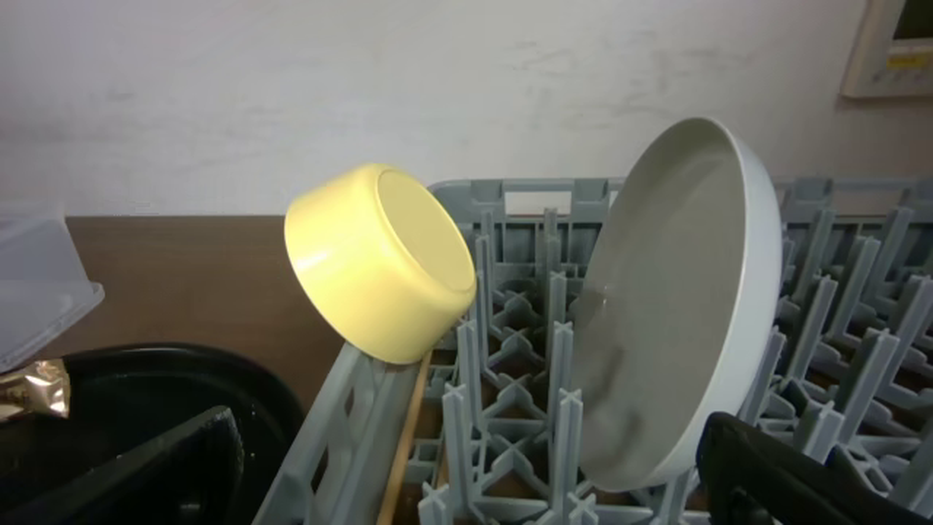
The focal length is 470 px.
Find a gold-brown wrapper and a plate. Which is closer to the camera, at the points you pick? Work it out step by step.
Gold-brown wrapper: pixel (34, 385), depth ≈ 33.5 cm
Plate: pixel (678, 296), depth ≈ 24.0 cm
Comparison: 24.0 < 33.5
Answer: plate
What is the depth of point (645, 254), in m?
0.284
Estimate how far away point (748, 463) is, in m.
0.079
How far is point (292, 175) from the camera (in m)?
0.638
